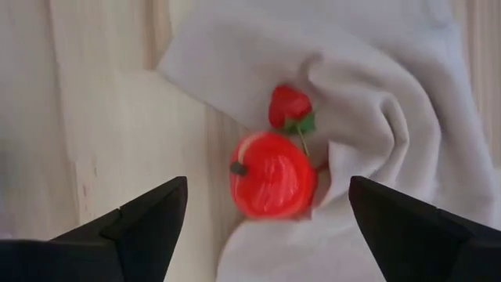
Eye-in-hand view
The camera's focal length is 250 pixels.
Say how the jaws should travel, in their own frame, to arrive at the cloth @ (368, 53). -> right 2.8 in, up 2.0 in and forward 3.4 in
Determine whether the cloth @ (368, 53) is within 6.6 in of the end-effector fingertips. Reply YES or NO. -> YES
